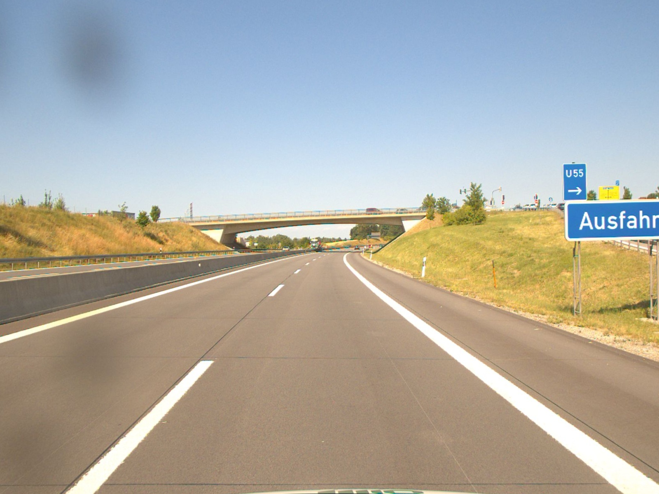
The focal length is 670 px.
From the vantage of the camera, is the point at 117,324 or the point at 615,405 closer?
the point at 615,405

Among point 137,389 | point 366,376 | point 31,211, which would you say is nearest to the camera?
point 137,389

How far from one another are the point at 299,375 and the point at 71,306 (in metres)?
10.3

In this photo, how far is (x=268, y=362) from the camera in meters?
8.86

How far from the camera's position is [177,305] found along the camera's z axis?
1669 centimetres

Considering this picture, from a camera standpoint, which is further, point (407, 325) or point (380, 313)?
point (380, 313)

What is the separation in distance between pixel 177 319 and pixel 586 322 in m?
8.39

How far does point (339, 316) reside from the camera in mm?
14423

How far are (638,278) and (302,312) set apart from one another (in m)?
13.8

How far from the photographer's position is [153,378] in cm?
764

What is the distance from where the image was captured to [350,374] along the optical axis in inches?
310

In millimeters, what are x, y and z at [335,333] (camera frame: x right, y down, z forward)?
(108, 1441, 11588)

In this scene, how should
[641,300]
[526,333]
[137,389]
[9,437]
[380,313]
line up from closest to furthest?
[9,437] < [137,389] < [526,333] < [380,313] < [641,300]

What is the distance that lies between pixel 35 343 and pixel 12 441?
5.53 meters

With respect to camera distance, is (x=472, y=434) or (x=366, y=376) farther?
(x=366, y=376)

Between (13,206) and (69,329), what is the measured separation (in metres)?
62.5

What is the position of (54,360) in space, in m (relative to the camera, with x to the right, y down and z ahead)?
(-3.61, 1.42, 8.77)

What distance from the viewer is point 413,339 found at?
1108cm

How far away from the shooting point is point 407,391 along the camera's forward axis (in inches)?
276

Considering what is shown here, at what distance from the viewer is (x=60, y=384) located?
7281 mm

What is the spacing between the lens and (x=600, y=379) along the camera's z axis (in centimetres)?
773

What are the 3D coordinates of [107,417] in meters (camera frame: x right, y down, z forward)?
(-1.95, 1.43, 5.88)

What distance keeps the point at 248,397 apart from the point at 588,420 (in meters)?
3.22
